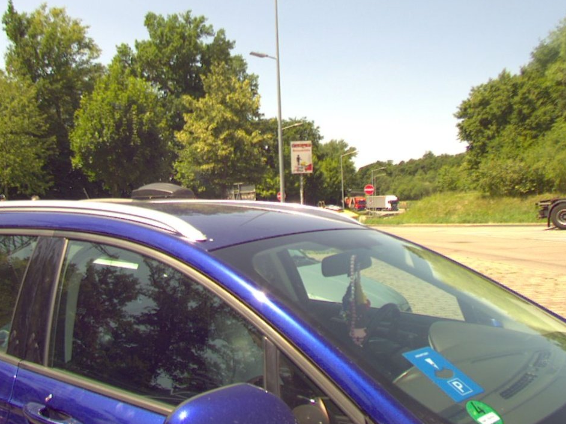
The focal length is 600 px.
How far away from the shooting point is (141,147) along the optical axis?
34.8 m

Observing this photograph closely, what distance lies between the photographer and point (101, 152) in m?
33.3

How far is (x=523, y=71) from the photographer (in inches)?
2071

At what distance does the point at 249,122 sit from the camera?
24.4 m

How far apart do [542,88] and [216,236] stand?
5352 centimetres

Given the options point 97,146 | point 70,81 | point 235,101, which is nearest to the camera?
point 235,101

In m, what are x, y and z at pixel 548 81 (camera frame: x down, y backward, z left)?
(-10.08, -51.18, -20.61)

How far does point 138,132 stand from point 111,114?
1.85 meters

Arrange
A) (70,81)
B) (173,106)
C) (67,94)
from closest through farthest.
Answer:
1. (70,81)
2. (67,94)
3. (173,106)

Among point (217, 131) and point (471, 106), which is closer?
point (217, 131)

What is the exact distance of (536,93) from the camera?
48.2 m

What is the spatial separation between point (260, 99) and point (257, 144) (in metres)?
1.83

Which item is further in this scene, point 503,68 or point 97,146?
point 503,68

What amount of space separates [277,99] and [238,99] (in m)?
3.41

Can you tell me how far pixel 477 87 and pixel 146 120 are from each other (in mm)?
31273

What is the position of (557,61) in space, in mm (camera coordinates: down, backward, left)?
(-11709, -51438, -21427)

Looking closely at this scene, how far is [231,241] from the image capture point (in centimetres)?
258

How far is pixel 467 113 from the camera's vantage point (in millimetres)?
51724

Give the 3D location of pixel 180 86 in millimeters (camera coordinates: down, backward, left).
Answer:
(-14639, -70196, 12344)

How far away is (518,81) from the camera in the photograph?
50658 millimetres

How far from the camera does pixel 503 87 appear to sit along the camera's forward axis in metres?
49.2

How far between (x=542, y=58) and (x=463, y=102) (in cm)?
697

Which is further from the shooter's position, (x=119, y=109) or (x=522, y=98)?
(x=522, y=98)
